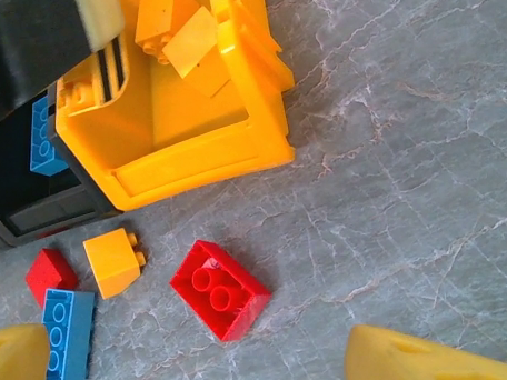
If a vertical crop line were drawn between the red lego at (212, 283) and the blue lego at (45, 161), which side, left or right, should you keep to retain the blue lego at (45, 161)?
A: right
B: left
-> B
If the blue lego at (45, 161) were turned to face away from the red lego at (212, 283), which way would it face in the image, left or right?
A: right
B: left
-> B
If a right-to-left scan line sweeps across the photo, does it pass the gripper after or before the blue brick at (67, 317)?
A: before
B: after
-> A
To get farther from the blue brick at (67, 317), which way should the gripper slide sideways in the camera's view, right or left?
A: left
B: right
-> B
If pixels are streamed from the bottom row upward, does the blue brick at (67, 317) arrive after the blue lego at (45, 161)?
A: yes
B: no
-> B
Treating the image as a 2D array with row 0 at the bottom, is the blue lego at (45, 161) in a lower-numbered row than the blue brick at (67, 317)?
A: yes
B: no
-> B
